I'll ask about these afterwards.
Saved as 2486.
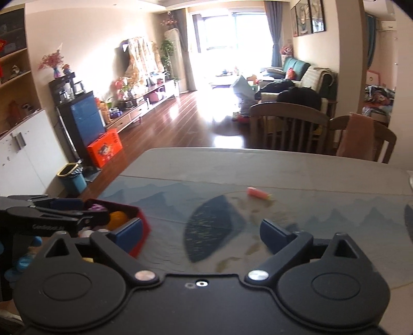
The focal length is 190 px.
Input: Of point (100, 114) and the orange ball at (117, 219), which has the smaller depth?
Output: The orange ball at (117, 219)
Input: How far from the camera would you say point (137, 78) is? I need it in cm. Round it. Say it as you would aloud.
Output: Two hundred ninety-five centimetres
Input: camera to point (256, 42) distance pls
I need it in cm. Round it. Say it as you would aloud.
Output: Three hundred fifty-six centimetres
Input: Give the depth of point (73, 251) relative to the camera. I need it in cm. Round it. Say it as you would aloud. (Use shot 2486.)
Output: Six centimetres
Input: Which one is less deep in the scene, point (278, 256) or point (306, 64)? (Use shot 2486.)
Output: Point (278, 256)
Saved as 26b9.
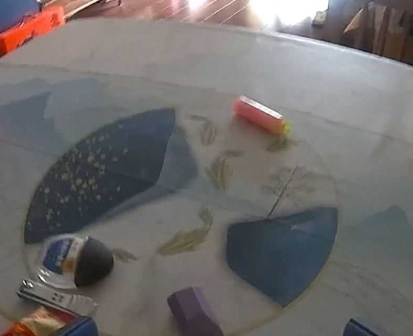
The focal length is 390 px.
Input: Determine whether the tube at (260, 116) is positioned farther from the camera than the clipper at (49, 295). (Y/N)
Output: Y
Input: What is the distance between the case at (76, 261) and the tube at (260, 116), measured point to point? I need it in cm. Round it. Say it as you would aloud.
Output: Twenty centimetres
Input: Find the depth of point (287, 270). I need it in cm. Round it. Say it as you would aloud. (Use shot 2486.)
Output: Six centimetres
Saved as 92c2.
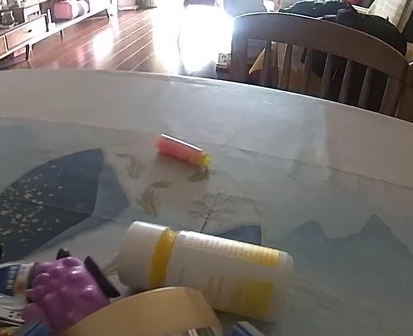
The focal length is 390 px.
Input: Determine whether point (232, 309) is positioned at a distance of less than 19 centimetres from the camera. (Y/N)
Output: N
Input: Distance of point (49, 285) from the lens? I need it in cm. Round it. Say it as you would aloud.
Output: Twenty-one centimetres
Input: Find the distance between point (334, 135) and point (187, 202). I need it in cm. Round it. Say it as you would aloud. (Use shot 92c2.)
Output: Twenty-three centimetres
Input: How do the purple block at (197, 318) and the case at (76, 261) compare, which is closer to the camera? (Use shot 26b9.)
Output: The purple block
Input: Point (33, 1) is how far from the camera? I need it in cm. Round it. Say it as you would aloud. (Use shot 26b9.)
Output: Two hundred ten centimetres
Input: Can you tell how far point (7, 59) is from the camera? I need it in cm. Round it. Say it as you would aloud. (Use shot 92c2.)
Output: Two hundred eighty centimetres
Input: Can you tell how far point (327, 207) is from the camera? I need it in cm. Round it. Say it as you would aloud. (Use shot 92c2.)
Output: Thirty-six centimetres
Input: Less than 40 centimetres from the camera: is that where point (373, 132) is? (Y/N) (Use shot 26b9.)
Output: Y
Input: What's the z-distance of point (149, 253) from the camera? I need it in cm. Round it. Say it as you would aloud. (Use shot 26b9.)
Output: Twenty-five centimetres
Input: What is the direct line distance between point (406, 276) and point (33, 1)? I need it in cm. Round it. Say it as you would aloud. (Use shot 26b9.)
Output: Two hundred forty-eight centimetres
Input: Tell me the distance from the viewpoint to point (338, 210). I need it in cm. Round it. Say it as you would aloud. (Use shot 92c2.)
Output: Thirty-five centimetres
